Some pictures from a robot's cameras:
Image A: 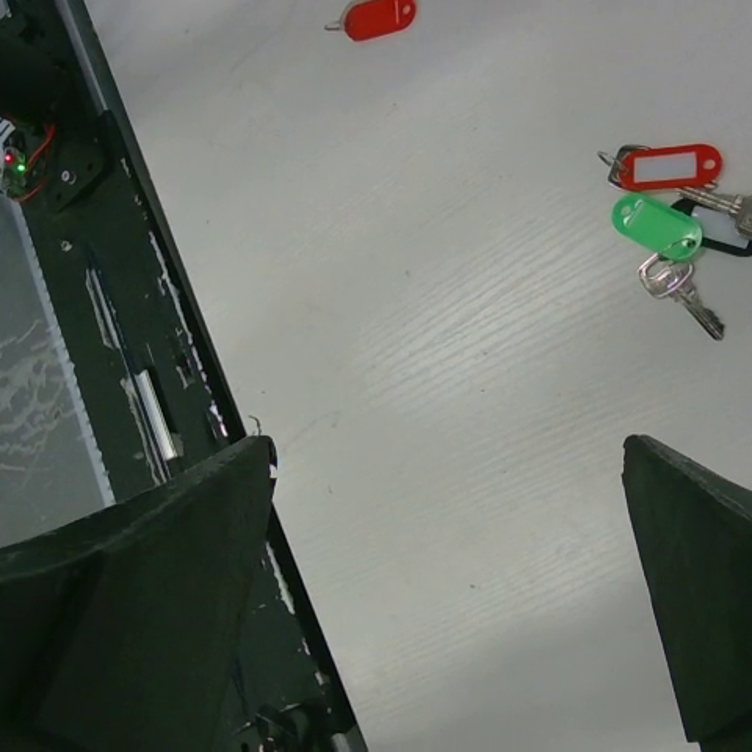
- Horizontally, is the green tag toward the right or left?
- right
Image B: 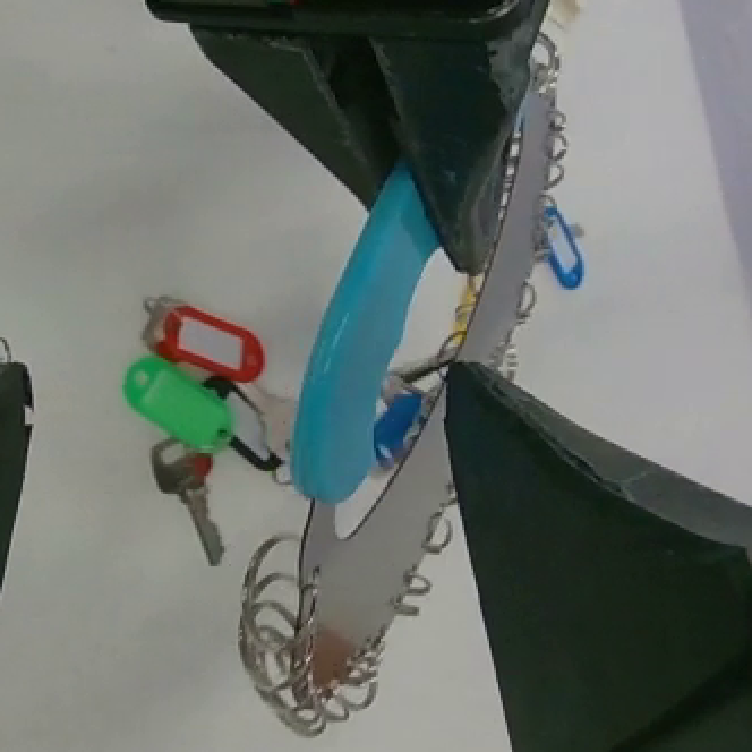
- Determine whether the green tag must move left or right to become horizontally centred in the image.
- right
